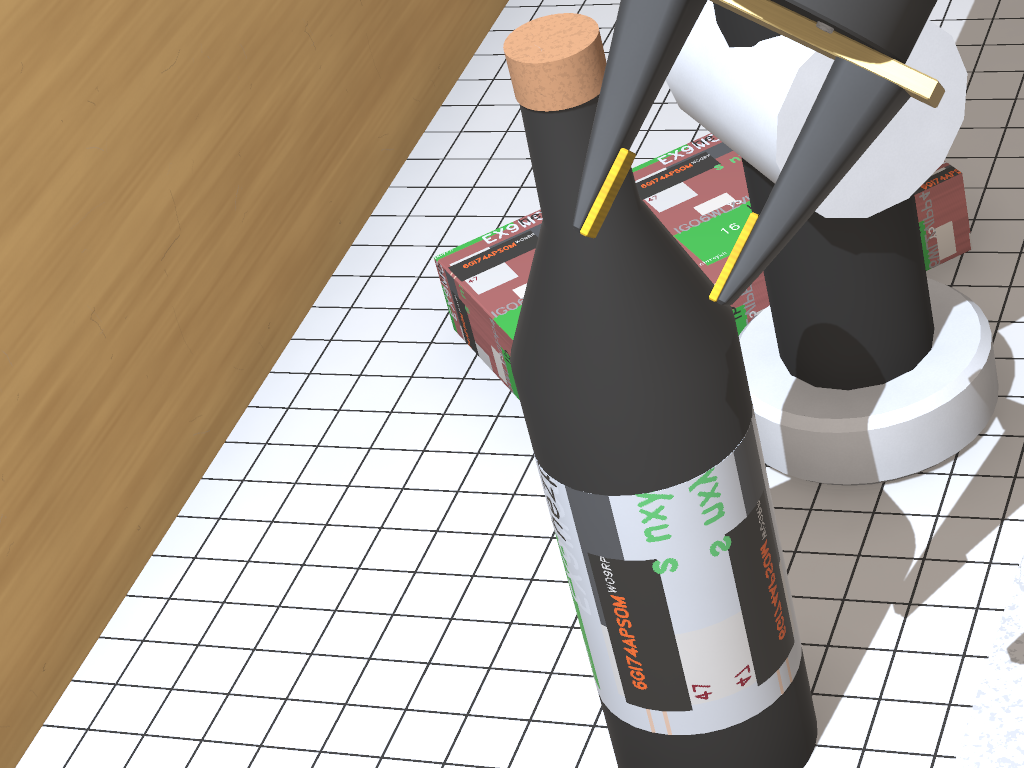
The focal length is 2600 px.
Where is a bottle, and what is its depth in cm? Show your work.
Position in the image: (649, 455)
Endpoints: (526, 422), (746, 377)
Span in the image = √((746 − 526)² + (422 − 377)²) = 225 px
Physical span ≈ 7.4 cm
Distance = focal length × physical span / span in the image = 2600 × 7.4 / 225 = 85.5 cm
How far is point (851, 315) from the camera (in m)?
1.04
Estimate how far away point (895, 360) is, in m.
1.06
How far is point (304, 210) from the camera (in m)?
1.26
